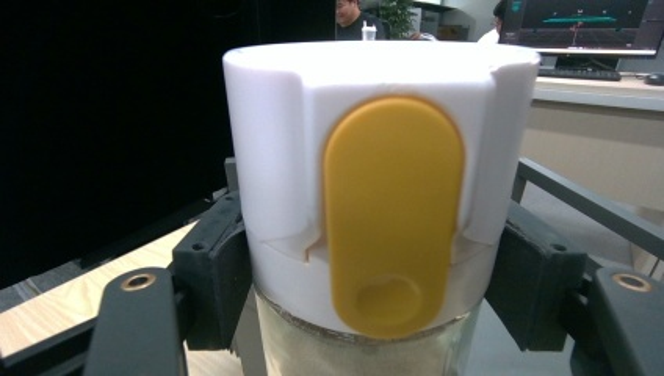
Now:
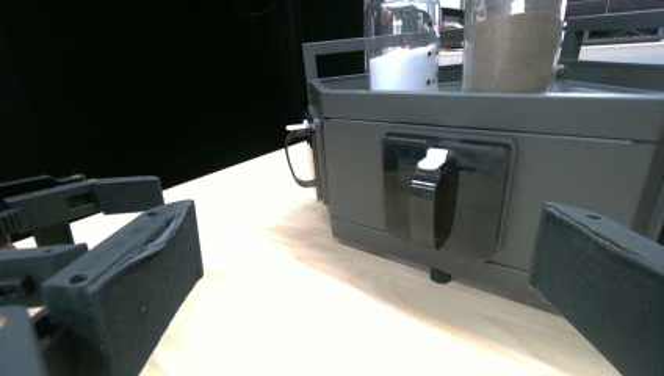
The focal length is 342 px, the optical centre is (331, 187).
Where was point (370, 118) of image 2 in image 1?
hidden
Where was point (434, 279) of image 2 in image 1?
out of view
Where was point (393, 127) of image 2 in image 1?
hidden
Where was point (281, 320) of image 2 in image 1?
out of view
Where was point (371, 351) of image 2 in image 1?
out of view
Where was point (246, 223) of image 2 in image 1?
hidden
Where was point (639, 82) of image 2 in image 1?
hidden
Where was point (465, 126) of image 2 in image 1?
out of view
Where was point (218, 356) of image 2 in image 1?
out of view
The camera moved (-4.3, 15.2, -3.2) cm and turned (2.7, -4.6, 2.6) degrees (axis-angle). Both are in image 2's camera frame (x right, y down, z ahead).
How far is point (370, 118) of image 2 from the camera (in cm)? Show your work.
In image 1: hidden, so can't triangulate
Depth ≈ 24.2 cm
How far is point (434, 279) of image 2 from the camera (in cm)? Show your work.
In image 1: out of view, so can't triangulate
Depth ≈ 25.4 cm
